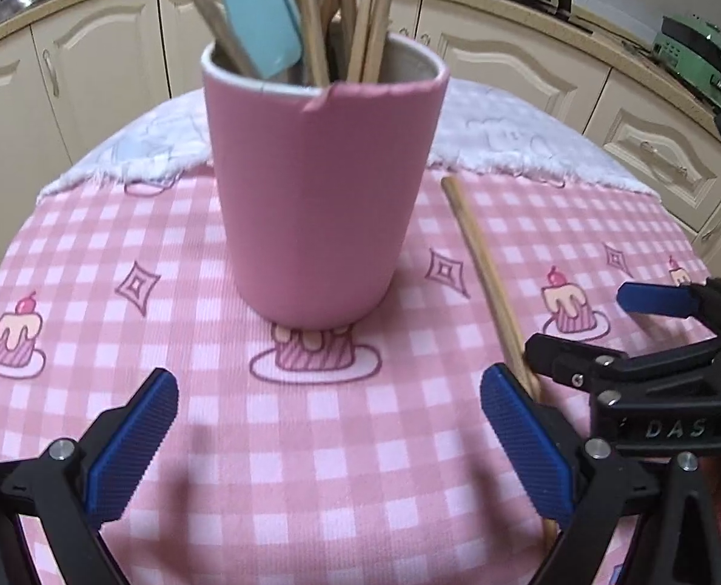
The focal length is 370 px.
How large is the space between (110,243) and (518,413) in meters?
0.211

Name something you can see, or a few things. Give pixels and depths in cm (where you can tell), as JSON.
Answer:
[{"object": "pink cup", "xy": [320, 197], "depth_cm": 10.4}, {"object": "green appliance", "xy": [701, 52]}, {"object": "chopsticks", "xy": [492, 278], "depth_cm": 19.5}, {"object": "pink checked cloth", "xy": [264, 441], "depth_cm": 13.4}]

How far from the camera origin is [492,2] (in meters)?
0.523

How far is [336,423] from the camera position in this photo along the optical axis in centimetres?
14.3

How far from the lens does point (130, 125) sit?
24.7 centimetres

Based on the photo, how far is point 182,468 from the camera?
12.1 cm

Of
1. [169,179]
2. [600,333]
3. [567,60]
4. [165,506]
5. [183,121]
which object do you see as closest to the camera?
[165,506]

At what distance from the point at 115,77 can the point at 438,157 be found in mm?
1091

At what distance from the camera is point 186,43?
855mm

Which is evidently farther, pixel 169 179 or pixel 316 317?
pixel 169 179

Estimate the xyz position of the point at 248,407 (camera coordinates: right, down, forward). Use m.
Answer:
(-0.044, 0.047, 0.141)

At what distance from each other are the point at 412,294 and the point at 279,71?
0.120 meters

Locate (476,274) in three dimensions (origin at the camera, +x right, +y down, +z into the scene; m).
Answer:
(0.064, -0.010, 0.199)

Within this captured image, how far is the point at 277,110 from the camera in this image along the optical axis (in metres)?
0.082

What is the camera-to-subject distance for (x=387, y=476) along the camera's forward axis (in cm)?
13.3

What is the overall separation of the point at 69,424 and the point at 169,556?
7.1 cm

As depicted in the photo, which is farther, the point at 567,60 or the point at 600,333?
the point at 567,60

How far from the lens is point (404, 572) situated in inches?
4.34
